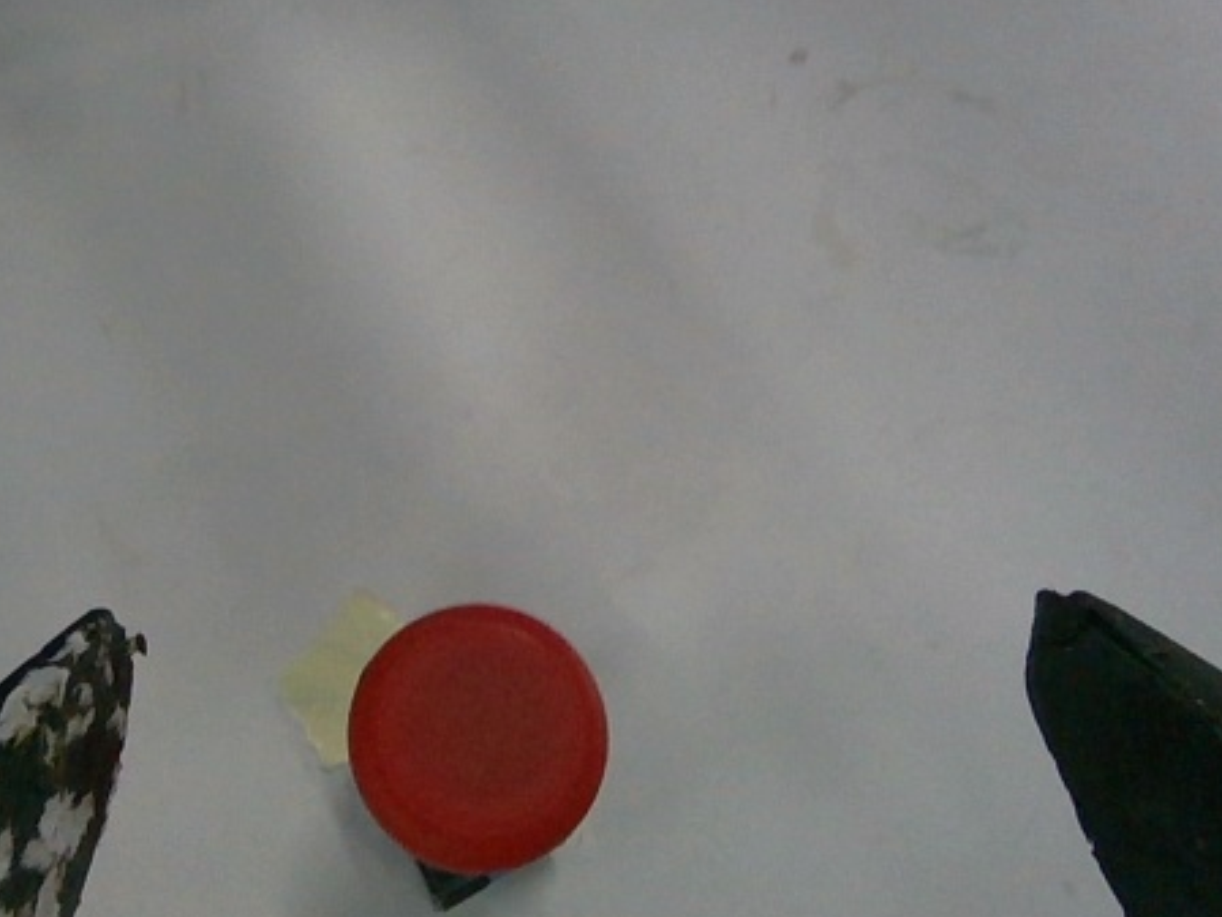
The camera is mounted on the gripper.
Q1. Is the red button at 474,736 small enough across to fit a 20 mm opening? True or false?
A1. False.

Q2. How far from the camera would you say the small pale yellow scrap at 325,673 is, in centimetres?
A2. About 23.1 cm.

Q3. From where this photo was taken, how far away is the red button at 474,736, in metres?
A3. About 0.157 m.

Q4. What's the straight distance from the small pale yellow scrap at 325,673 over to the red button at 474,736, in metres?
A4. About 0.082 m.

